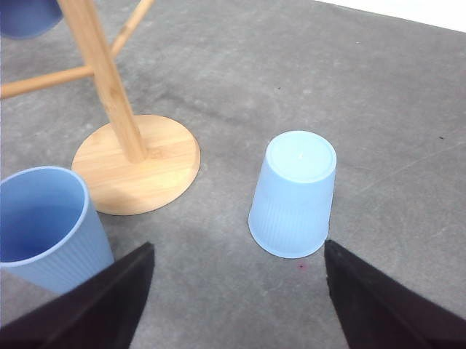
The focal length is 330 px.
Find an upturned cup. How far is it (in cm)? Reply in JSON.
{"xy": [293, 195], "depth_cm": 26.3}
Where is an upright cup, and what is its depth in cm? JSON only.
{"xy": [46, 227], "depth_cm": 29.9}
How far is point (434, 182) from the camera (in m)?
0.38
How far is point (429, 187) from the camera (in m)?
0.38
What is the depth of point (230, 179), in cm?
38.9
